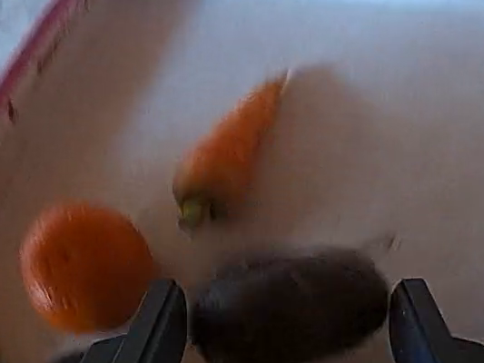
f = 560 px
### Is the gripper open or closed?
Open, fingers apart

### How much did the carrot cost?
Can't tell from the photo

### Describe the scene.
A carrot, a round orange item and a dark, elongated item lie on a pale surface with a pink edge. The dark item is between the two black fingers of a gripper. The picture is rather dim and blurry.

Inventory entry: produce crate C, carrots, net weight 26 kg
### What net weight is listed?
The listed net weight is 26 kg.

### Do you know how wide the carrot @ x=235, y=146 is in cm? Leave out the unit.
2.0

